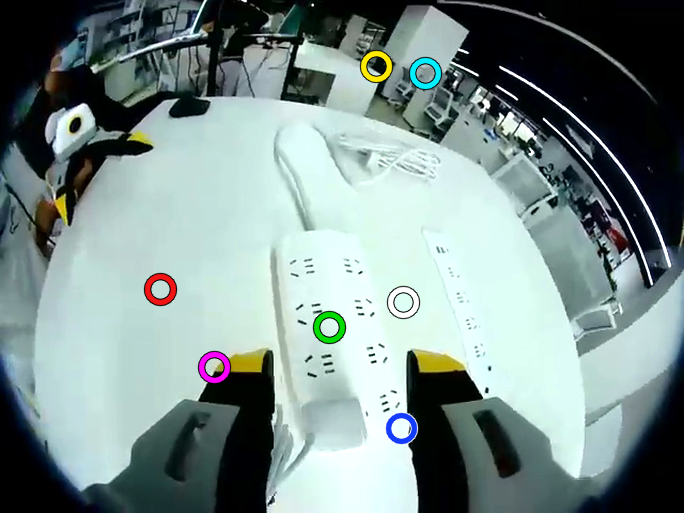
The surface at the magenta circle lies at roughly 15.8 cm from the camera.
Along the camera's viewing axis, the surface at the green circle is 18.1 cm out.
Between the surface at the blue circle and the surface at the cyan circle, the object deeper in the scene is the surface at the cyan circle.
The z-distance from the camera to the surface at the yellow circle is 323.6 cm.
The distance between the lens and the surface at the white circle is 25.7 cm.
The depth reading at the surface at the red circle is 17.4 cm.
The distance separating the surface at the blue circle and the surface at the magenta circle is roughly 18.7 cm.
